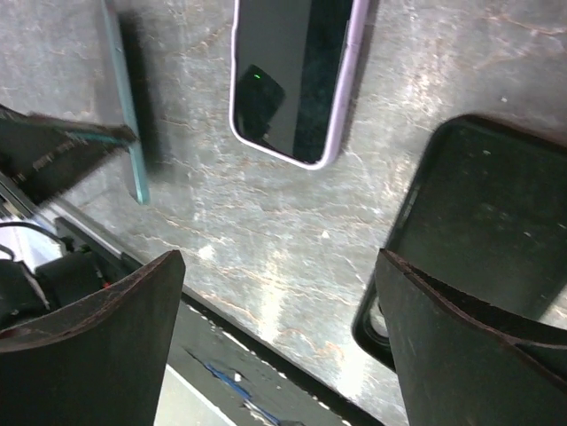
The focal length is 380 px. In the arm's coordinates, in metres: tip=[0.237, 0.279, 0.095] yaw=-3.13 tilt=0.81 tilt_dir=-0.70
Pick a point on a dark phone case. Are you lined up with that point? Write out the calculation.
Dark phone case: at (516, 201)
Spot straight below the gripper: (375, 199)
Gap right in the picture ≈ 0.066 m
Gap up in the picture ≈ 0.015 m
Picture right, in the arm's axes = (cos(yaw), sin(yaw)) = (cos(-3.13), sin(-3.13)) = (-1.000, -0.012)
Picture up, in the arm's axes = (-sin(yaw), cos(yaw)) = (0.012, -1.000)
Move = gap right · picture right + gap up · picture up = 0.066 · (-1.000, -0.012) + 0.015 · (0.012, -1.000) = (-0.066, -0.016) m
New position = tip + move = (0.237, 0.279) + (-0.066, -0.016) = (0.171, 0.263) m
Length of the move = √((-0.066)² + (-0.016)²) = 0.068 m
Lined up (within 0.02 m)? 0.068 ≥ 0.02, so no
